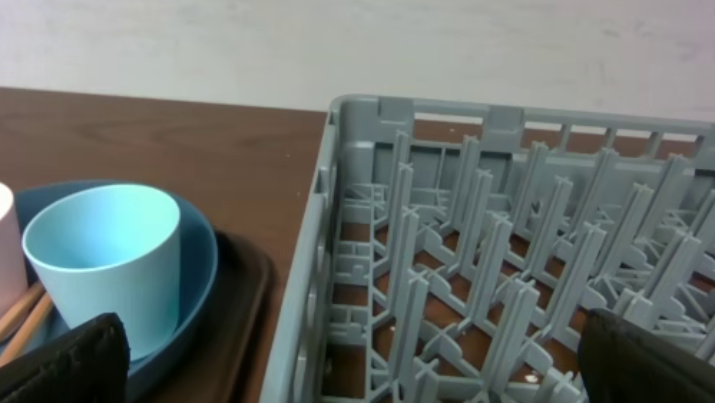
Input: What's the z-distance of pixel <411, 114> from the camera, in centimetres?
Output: Approximately 39.9 centimetres.
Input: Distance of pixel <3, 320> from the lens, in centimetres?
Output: Pixel <3, 320> sits about 25.2 centimetres away.
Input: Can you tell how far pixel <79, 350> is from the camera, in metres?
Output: About 0.079 metres from the camera.
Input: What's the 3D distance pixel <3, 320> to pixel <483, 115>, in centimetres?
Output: It comes to 36.4 centimetres.
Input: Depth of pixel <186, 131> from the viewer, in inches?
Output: It's about 21.2 inches away.
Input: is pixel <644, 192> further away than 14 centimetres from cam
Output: Yes
